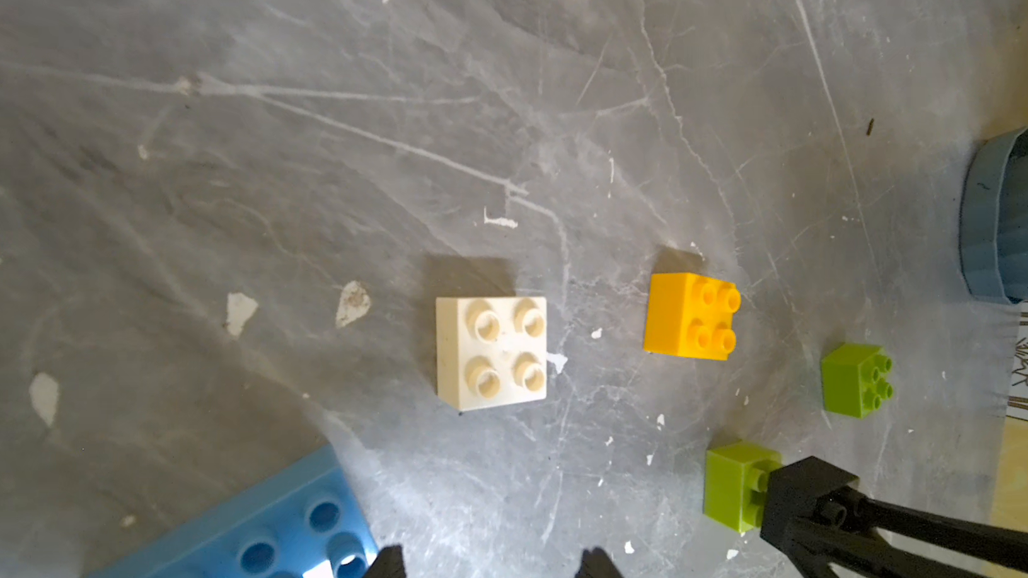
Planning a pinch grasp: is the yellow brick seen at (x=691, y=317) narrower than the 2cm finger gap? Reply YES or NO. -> NO
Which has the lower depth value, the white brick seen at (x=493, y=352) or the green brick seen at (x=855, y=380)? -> The white brick
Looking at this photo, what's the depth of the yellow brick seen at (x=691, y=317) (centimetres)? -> 17.0cm
